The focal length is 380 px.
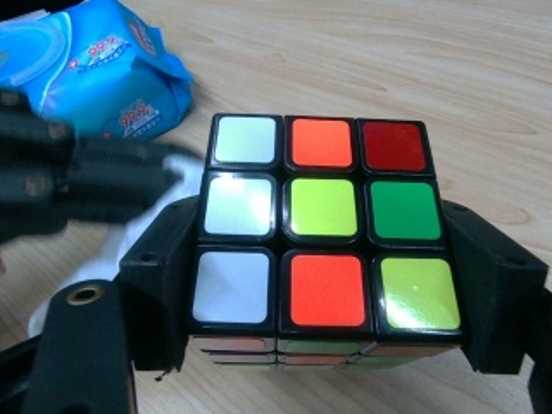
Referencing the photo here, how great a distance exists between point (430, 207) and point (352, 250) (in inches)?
0.86

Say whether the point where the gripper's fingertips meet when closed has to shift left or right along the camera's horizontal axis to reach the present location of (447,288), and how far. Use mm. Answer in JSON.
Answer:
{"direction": "right", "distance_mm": 27}

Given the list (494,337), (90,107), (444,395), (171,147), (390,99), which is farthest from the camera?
(390,99)

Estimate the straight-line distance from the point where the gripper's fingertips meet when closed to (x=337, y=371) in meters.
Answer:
0.087

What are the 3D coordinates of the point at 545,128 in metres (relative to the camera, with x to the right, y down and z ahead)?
(0.164, -0.048, 0.226)

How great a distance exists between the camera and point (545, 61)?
260mm

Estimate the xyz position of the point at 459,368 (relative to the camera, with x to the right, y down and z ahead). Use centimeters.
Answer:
(7.8, 6.8, 15.8)

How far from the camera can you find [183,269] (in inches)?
3.01

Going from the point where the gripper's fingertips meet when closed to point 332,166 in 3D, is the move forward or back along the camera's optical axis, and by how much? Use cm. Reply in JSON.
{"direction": "back", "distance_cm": 2.1}

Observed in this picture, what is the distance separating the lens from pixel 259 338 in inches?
2.92

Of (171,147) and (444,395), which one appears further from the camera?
(444,395)

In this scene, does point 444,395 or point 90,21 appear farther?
point 90,21

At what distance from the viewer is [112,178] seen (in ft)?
0.350

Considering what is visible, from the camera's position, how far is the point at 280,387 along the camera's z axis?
16.5 centimetres

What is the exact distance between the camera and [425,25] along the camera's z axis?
311 mm

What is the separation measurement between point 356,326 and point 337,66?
26.3 centimetres

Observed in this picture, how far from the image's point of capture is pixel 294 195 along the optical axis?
0.287 feet

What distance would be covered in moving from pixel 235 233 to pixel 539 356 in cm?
6.1

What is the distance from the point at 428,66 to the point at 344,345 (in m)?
0.261

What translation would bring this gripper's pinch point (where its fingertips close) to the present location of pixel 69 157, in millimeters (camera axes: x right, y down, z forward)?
(-74, -22, 7)

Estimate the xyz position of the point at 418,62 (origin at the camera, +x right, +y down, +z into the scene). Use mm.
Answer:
(107, -109, 282)

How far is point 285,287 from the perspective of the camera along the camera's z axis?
7.7 centimetres

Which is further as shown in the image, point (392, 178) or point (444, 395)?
point (444, 395)

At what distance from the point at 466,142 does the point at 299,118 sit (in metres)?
0.172

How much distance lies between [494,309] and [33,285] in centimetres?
24.0

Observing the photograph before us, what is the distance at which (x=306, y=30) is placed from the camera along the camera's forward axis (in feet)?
1.102

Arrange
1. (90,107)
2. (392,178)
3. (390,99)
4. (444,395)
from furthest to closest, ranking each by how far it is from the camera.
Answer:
(390,99) → (90,107) → (444,395) → (392,178)
